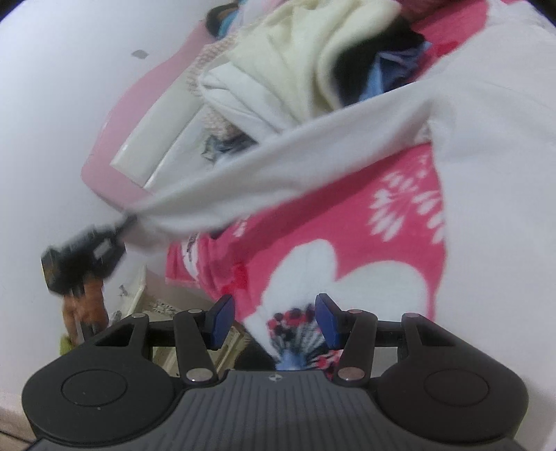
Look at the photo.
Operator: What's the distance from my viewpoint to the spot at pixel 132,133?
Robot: 941 mm
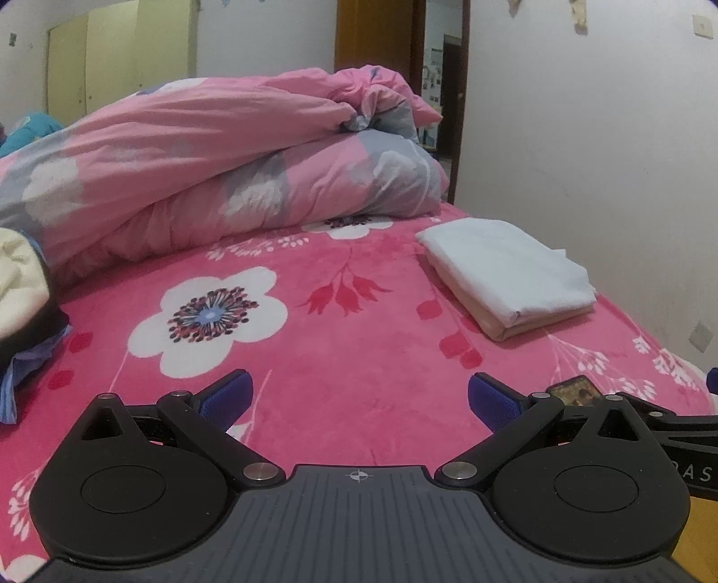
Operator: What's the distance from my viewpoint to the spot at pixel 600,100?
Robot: 925 mm
